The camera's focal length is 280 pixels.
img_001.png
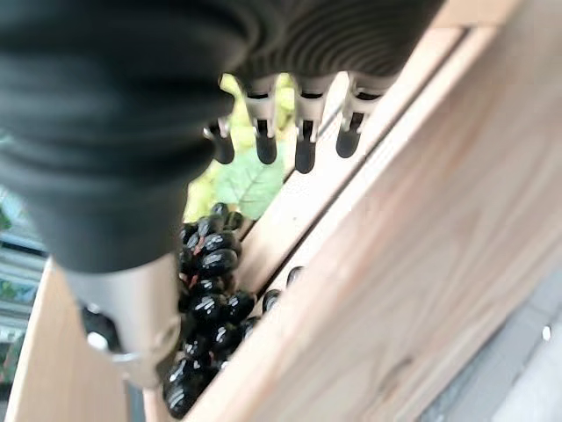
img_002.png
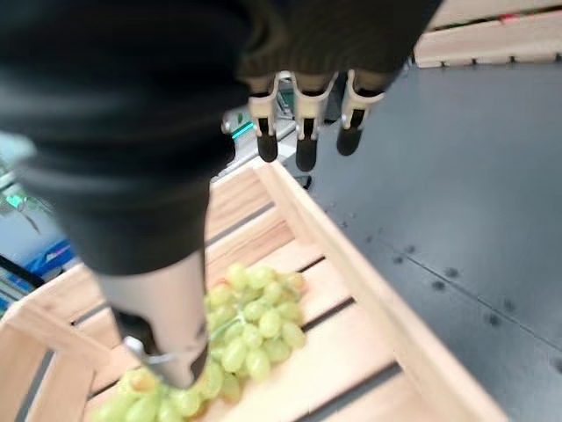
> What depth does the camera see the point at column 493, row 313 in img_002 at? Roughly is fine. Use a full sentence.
The point at column 493, row 313 in img_002 appears at a camera distance of 16 centimetres.
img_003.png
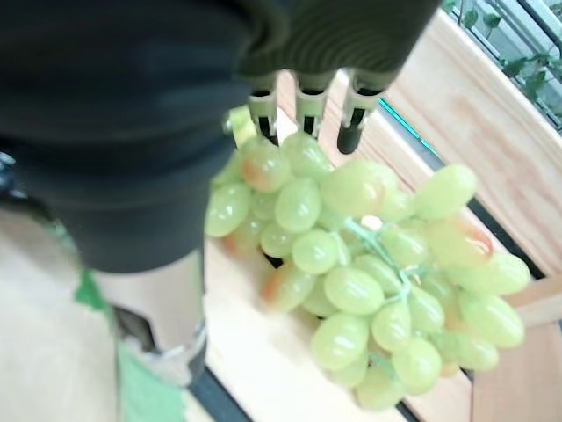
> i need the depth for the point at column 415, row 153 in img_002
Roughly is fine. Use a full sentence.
The z-distance from the camera to the point at column 415, row 153 in img_002 is 30 centimetres.
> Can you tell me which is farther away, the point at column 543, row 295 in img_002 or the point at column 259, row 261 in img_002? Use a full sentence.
Between the point at column 543, row 295 in img_002 and the point at column 259, row 261 in img_002, the object deeper in the scene is the point at column 259, row 261 in img_002.
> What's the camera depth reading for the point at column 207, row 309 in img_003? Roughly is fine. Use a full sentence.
The camera sees the point at column 207, row 309 in img_003 at a depth of 17 centimetres.
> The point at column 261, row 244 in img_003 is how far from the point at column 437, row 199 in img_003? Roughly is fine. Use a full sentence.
The direct distance between the point at column 437, row 199 in img_003 and the point at column 261, row 244 in img_003 works out to 10 centimetres.
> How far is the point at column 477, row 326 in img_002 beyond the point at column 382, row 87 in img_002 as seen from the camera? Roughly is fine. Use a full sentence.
Compared with the point at column 382, row 87 in img_002, the point at column 477, row 326 in img_002 is farther from the lens by 6 centimetres.
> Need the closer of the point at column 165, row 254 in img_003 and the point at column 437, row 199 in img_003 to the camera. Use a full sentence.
Of the point at column 165, row 254 in img_003 and the point at column 437, row 199 in img_003, the shallower in depth is the point at column 165, row 254 in img_003.
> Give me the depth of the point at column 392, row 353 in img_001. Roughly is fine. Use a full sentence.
The point at column 392, row 353 in img_001 lies at roughly 9 centimetres from the camera.
